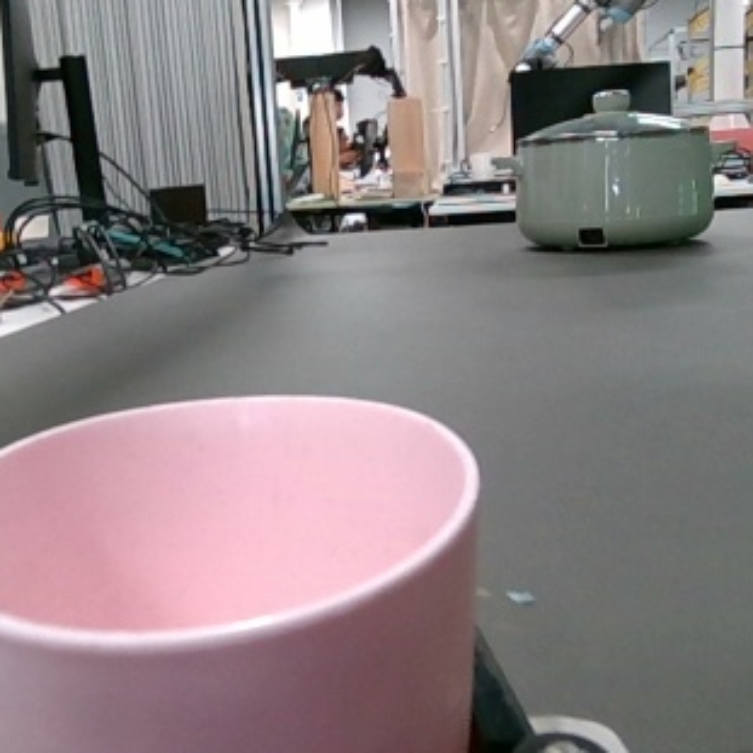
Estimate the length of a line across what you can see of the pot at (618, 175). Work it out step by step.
Physical size ≈ 23.7 cm
Opposite edges: (517, 175), (713, 162)
Apparent size = √((713 - 517)² + (175 - 162)²) = 196 px
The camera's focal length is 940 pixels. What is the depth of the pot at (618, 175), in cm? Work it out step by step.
Depth = focal length · physical size / apparent size = 940 · 23.7 / 196 = 113.7 cm
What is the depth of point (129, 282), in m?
1.278
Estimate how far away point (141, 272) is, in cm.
137.5
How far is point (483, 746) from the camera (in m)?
0.122
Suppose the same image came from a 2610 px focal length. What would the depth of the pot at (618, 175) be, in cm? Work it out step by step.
Depth = focal length · physical size / apparent size = 2610 · 23.7 / 196 = 315.6 cm
